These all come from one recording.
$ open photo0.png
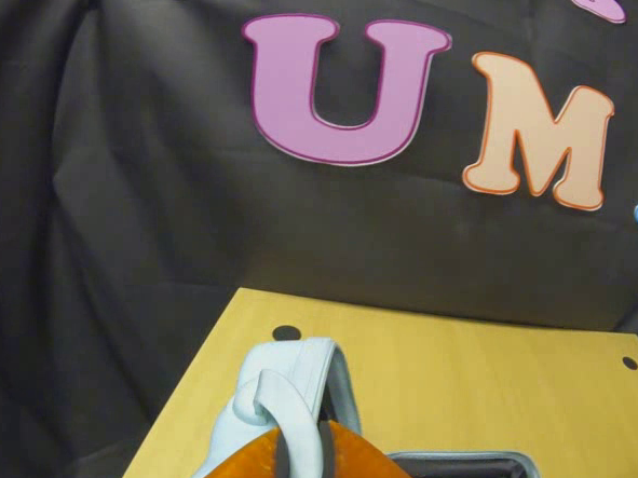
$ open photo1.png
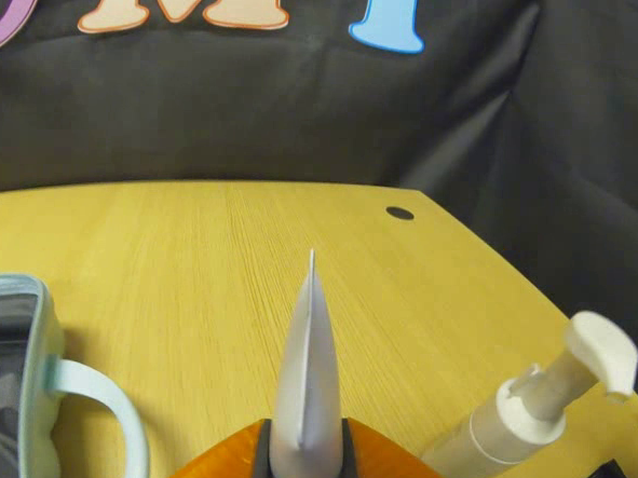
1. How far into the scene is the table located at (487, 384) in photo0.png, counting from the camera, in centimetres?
Its depth is about 50.9 cm.
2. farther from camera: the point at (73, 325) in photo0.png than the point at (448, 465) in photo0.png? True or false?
True
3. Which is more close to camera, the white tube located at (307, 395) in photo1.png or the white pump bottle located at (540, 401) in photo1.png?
The white tube is closest.
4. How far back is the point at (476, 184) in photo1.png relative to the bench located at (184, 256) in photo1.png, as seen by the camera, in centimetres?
By about 41.4 cm.
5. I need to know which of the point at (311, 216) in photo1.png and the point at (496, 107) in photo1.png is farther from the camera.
That would be the point at (496, 107) in photo1.png.
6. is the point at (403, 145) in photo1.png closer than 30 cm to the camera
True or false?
False
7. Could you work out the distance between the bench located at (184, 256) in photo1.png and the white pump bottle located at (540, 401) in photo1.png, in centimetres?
About 38.7 cm.
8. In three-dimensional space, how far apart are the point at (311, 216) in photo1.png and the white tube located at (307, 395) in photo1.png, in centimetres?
Close to 46.5 cm.
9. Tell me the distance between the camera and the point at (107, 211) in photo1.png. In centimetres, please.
Around 46.2 cm.
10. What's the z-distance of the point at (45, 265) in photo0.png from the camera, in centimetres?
Somewhere near 53.8 cm.
